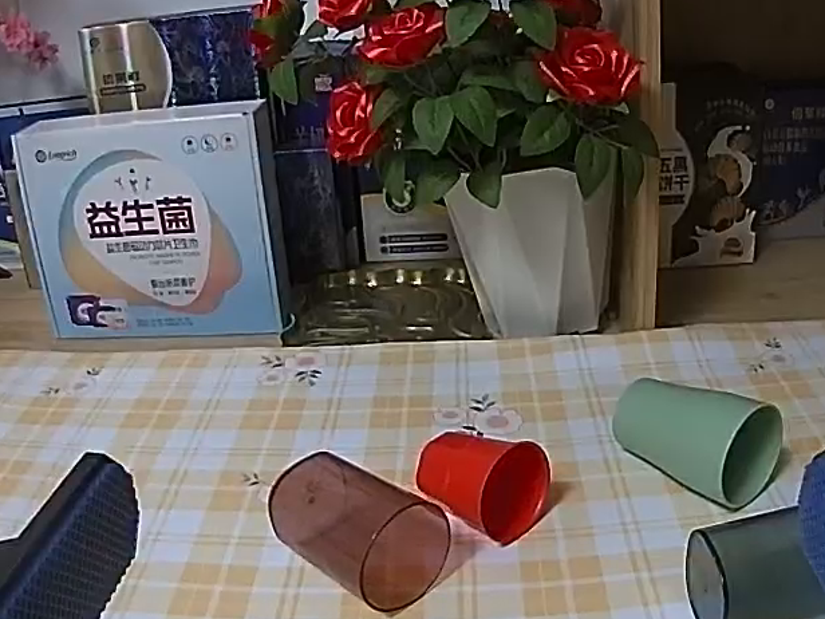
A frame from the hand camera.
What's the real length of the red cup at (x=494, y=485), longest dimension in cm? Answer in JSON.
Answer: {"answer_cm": 8.6}
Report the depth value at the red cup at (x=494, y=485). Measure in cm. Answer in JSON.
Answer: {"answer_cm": 49.6}
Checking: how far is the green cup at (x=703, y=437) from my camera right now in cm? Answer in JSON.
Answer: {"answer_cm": 49.5}
